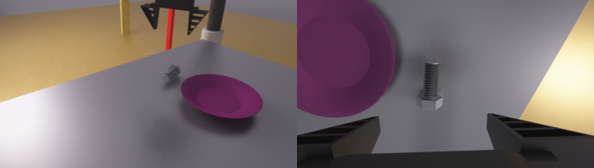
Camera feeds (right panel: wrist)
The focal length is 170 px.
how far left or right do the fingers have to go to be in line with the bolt left: 0.8 cm
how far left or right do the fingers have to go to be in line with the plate left: 12.6 cm
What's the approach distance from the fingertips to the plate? ~11.8 cm
